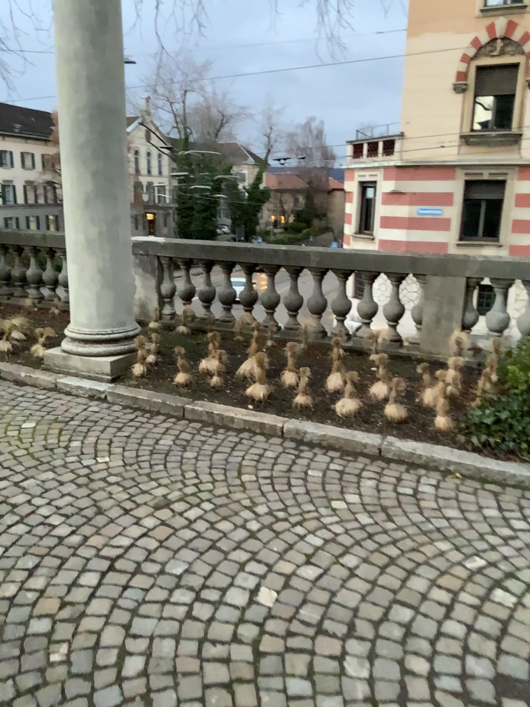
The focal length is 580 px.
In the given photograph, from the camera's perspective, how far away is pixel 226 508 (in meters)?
3.05

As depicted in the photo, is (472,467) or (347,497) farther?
(472,467)

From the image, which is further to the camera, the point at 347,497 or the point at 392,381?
the point at 392,381

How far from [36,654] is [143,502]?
107 centimetres

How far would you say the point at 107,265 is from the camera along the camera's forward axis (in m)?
4.85

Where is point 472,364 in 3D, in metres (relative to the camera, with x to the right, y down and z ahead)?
(1.60, 0.14, 4.49)

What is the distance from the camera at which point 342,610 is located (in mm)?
2316

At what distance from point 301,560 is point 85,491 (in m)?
1.27

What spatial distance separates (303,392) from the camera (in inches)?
175

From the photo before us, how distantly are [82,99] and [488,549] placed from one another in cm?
416

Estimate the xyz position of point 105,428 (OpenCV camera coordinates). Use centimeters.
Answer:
(-110, 57, 403)

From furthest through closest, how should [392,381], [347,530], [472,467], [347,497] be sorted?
[392,381]
[472,467]
[347,497]
[347,530]

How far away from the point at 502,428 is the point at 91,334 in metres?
3.30

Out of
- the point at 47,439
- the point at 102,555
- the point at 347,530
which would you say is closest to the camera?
the point at 102,555

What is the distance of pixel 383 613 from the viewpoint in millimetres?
2307

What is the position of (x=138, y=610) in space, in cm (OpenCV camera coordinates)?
(-49, 103, 227)

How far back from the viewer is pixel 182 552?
265cm

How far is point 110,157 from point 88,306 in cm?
124

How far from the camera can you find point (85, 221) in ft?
15.6

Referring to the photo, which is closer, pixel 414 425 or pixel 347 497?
pixel 347 497

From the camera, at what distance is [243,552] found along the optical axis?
267cm

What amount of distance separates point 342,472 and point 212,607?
1387 millimetres

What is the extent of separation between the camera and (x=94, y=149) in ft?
15.1
